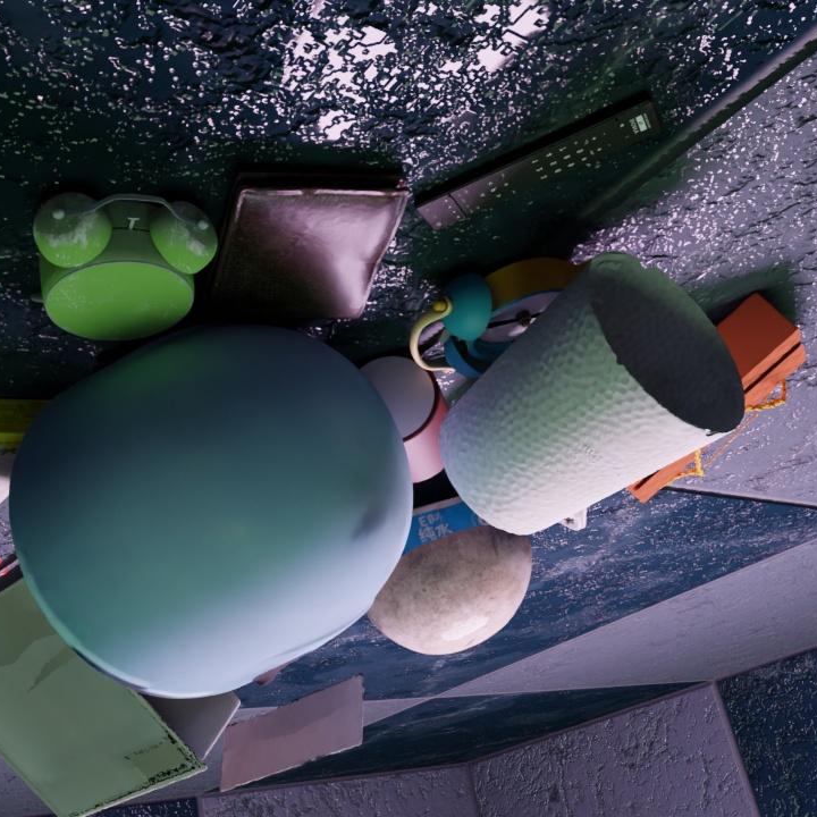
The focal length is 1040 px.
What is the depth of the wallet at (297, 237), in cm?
59.8
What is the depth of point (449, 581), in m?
0.984
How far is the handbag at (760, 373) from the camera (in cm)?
82.9
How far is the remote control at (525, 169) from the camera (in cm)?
58.3
